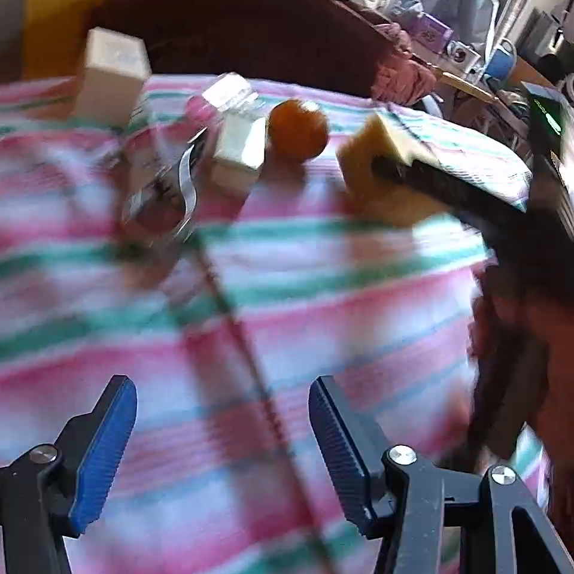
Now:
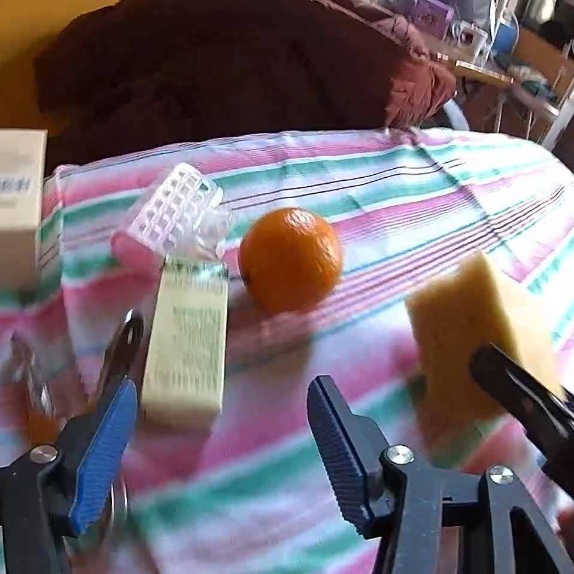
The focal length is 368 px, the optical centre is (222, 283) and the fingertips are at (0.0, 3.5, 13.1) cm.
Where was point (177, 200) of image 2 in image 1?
[227, 92]
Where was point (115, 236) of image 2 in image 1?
[187, 103]
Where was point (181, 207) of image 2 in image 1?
[230, 95]
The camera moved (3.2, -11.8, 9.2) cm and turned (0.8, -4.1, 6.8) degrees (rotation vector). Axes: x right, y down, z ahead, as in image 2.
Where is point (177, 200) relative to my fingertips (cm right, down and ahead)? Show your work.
Same point in image 1: (227, 92)
Lens distortion: too large to triangulate
Depth by eye ≈ 19.6 cm
Right of the camera = (x − centre x) × depth / focal length = (177 − 222) × 19.6 / 368 = -2.4 cm
Down from the camera = (y − centre y) × depth / focal length = (200 − 283) × 19.6 / 368 = -4.4 cm
From the fingertips = (right, down, depth) − fingertips = (-2.4, -4.4, 19.6) − (0.0, 3.5, 13.1) = (-2.4, -7.9, 6.5) cm
Between the fingers? no
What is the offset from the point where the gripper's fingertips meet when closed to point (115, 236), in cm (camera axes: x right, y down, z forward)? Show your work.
Same point in image 1: (187, 103)
Lens distortion: too large to triangulate
Depth by eye ≈ 17.9 cm
Right of the camera ≈ -5.4 cm
Down from the camera ≈ -2.4 cm
From the fingertips = (right, down, depth) − fingertips = (-5.4, -2.4, 17.9) − (0.0, 3.5, 13.1) = (-5.4, -5.9, 4.8) cm
Between the fingers? no
